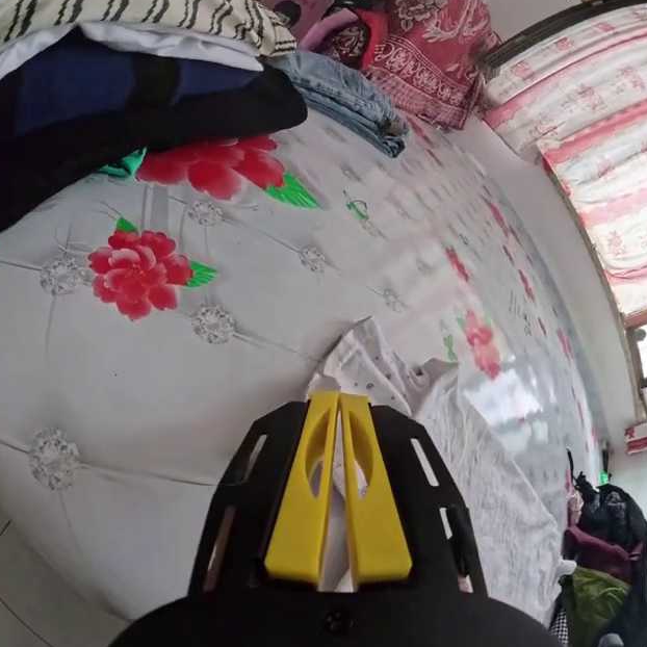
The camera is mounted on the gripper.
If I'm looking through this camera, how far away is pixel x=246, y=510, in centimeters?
6.4

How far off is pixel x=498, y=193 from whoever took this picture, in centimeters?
153.5

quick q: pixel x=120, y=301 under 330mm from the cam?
Yes

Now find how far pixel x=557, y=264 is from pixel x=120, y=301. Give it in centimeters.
211.2

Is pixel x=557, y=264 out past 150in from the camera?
No

